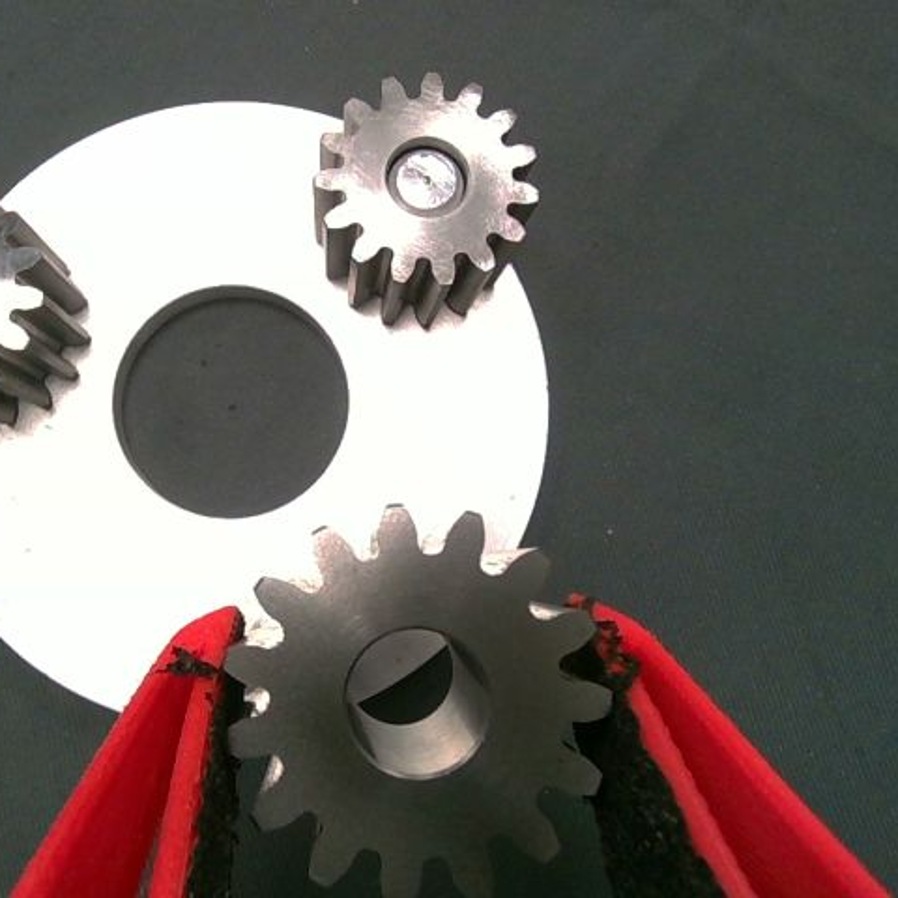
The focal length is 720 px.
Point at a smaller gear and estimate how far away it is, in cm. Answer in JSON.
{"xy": [427, 204], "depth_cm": 13.1}
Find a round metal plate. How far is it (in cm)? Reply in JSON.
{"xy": [180, 201], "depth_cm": 15.6}
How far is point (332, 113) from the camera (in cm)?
16.8
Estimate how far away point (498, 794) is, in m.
0.074
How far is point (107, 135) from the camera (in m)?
0.157
